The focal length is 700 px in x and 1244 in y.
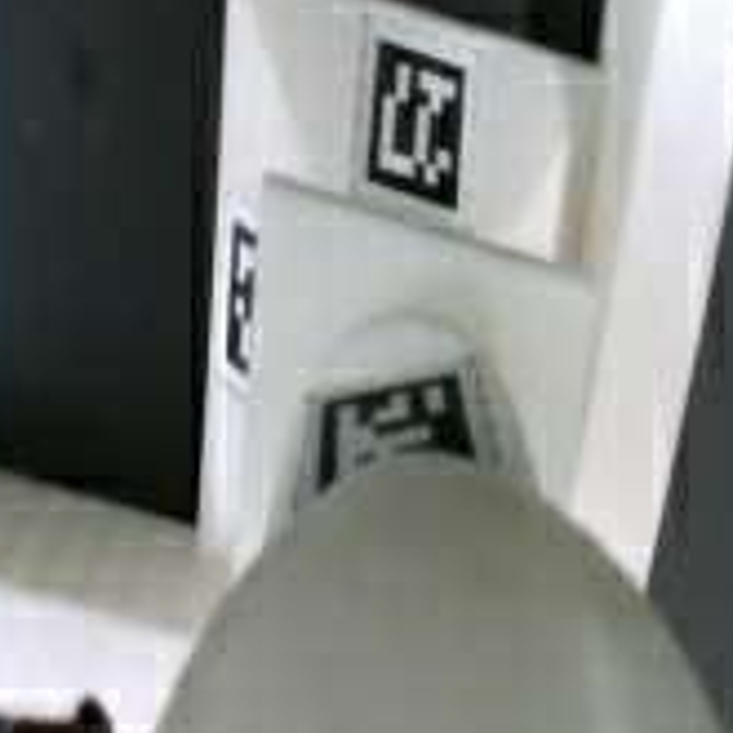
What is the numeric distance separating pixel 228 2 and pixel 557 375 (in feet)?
0.287

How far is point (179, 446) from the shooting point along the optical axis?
0.187 meters

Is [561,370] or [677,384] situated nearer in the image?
[561,370]

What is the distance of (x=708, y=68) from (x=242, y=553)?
0.343ft

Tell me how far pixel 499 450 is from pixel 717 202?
90 millimetres

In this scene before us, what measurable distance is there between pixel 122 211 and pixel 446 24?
0.272 feet

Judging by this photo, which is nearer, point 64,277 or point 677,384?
point 677,384

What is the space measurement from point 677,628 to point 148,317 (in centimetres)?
15.4

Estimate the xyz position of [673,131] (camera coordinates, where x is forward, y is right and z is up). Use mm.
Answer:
(142, 62, 27)

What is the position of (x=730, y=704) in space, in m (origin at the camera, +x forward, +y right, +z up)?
(0.206, 0.108, -0.056)

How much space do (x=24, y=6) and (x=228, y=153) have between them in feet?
0.169

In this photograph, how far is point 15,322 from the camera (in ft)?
0.590

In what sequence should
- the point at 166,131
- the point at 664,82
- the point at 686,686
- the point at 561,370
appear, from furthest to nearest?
1. the point at 166,131
2. the point at 664,82
3. the point at 561,370
4. the point at 686,686

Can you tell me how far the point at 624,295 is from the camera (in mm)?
149

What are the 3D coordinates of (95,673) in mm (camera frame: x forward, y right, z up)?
(165, -63, -40)

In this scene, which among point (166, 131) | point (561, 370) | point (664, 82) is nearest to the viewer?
point (561, 370)

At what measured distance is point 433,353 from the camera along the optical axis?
106 mm

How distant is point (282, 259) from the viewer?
0.113 metres

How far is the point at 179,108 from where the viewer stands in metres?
0.170

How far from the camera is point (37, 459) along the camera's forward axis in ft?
0.614

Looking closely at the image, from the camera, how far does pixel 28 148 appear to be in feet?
0.564

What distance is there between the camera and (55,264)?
177mm

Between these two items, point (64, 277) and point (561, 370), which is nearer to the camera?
point (561, 370)
